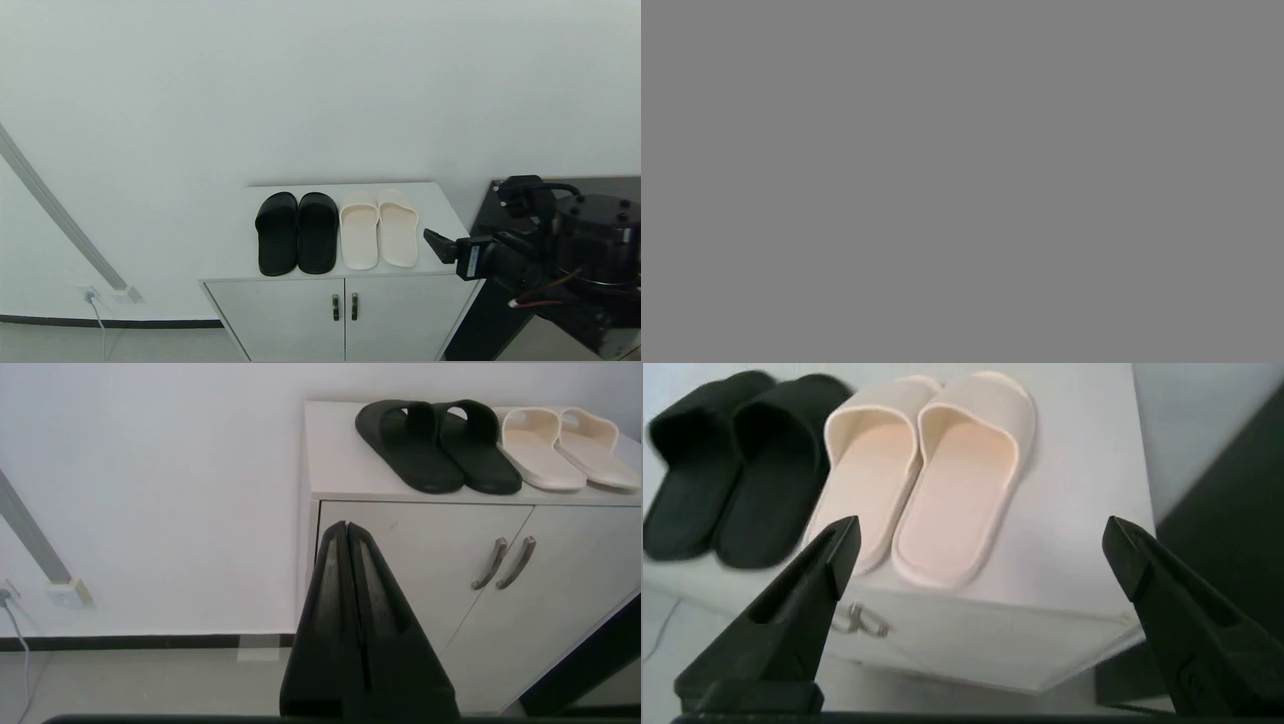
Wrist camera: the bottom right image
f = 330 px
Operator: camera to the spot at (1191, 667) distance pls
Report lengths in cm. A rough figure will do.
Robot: About 8 cm from the camera.
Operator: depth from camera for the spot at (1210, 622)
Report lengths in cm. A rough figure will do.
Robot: It's about 8 cm away.
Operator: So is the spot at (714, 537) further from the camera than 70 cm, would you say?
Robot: no
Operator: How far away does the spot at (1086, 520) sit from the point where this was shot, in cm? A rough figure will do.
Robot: It's roughly 31 cm from the lens.
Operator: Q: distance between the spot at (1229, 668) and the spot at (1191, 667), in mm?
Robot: I get 13 mm.
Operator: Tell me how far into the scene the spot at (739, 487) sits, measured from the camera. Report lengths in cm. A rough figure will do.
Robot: It's roughly 34 cm from the lens.
